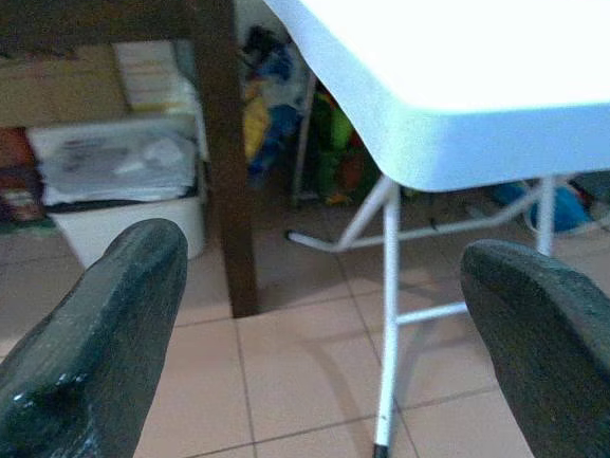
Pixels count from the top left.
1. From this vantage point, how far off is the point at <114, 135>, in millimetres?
999 mm
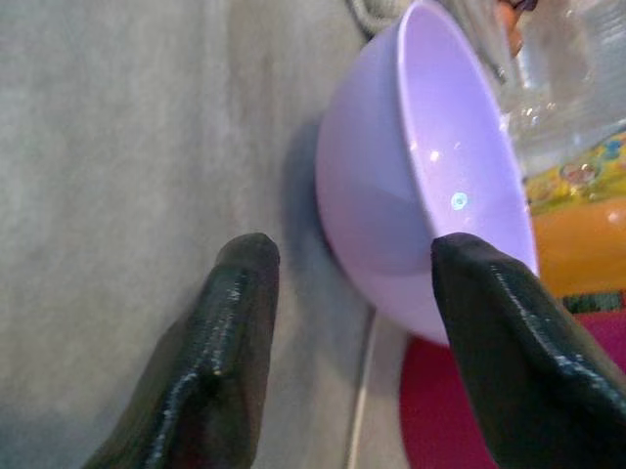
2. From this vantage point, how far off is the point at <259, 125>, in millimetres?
145 mm
